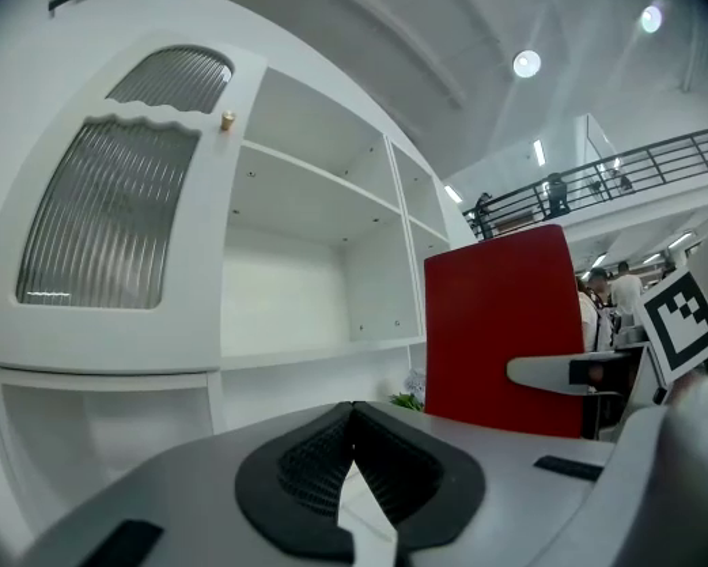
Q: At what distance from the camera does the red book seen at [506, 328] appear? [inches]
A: 6.9 inches
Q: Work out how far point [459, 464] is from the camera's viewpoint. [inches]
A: 1.9 inches
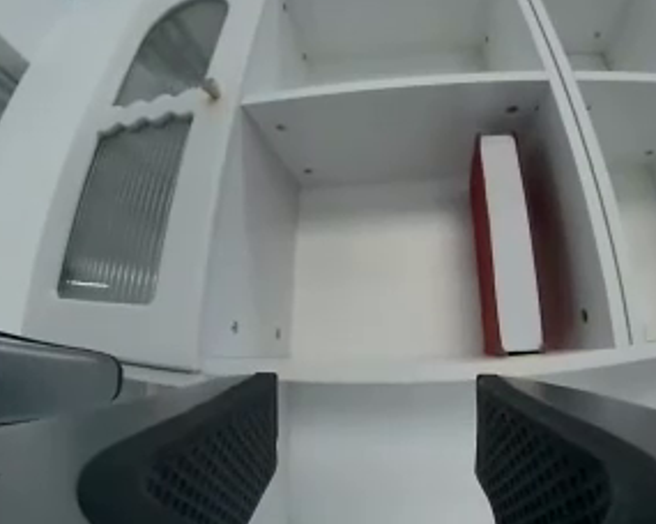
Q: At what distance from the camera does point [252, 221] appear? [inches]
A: 18.1 inches
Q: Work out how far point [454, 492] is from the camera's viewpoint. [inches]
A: 18.0 inches
